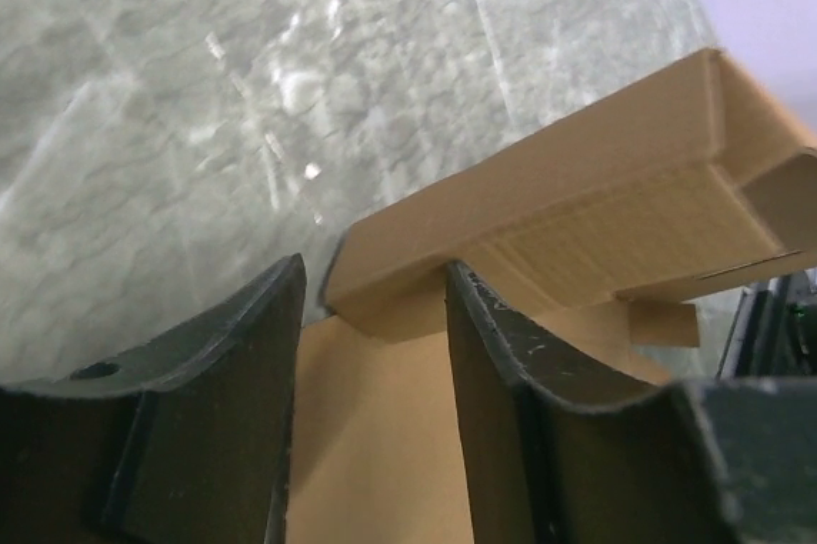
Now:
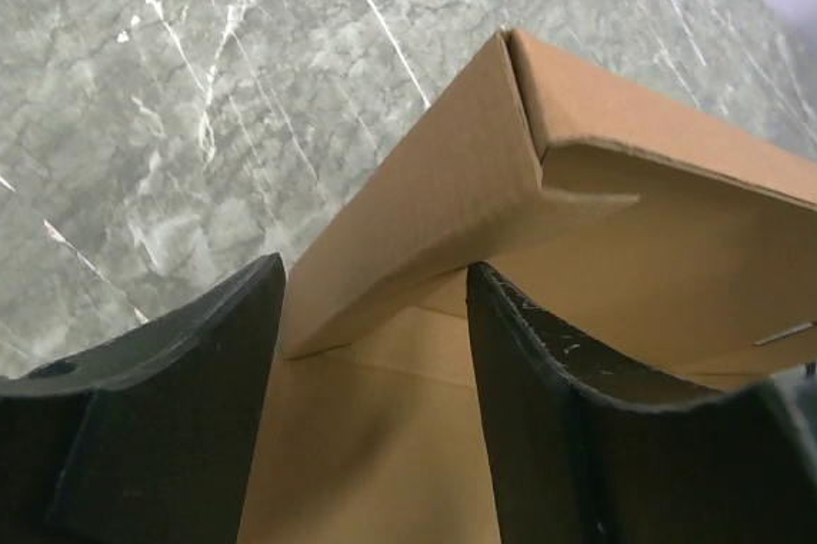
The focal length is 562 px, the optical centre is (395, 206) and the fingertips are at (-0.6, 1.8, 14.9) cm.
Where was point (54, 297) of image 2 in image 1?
[209, 100]
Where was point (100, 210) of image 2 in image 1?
[250, 43]
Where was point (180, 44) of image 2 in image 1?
out of view
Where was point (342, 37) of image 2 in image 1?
out of view
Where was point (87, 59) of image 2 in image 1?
out of view
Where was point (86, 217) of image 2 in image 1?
[239, 45]
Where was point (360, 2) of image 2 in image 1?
out of view
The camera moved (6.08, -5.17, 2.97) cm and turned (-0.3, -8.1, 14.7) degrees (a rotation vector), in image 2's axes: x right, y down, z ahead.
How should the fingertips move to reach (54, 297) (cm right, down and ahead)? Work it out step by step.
Match in image 1: (209, 100)
Lens distortion: small
Without the rotation = (209, 100) rotated by (0.3, 8.1, -14.7) degrees = (273, 140)
Shift in x = 273 - 54 = 219 px
Pixels from centre = 273 - 395 = -122 px
Depth = (focal length * move right - pixels from centre * move ahead) / shift = (562 * 6.08 - (-122) * 2.97) / 219 = (3416.96 - (-362.34)) / 219 = 3779.3 / 219 = 17.3 cm
Right of the camera = (x - centre x) * depth / focal length = (54 - 395) * 17.3 / 562 = -10.5 cm
Down from the camera = (y - centre y) * depth / focal length = (297 - 206) * 17.3 / 562 = 2.8 cm
From the fingertips = (right, down, depth) - fingertips = (-10.5, 2.8, 17.3) - (-0.6, 1.8, 14.9) = (-9.9, 1.0, 2.4) cm
If I closed now, would that point be between the fingertips? no
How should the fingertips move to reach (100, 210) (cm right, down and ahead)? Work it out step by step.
Match in image 1: (250, 43)
Lens distortion: small
Without the rotation = (250, 43) rotated by (0.3, 8.1, -14.7) degrees = (296, 76)
Shift in x = 296 - 100 = 196 px
Pixels from centre = 296 - 395 = -99 px
Depth = (focal length * move right - pixels from centre * move ahead) / shift = (562 * 6.08 - (-99) * 2.97) / 196 = (3416.96 - (-294.03)) / 196 = 3710.99 / 196 = 18.9 cm
Right of the camera = (x - centre x) * depth / focal length = (100 - 395) * 18.9 / 562 = -9.9 cm
Down from the camera = (y - centre y) * depth / focal length = (210 - 206) * 18.9 / 562 = 0.1 cm
From the fingertips = (right, down, depth) - fingertips = (-9.9, 0.1, 18.9) - (-0.6, 1.8, 14.9) = (-9.3, -1.7, 4.0) cm
If I closed now, would that point be between the fingertips? no
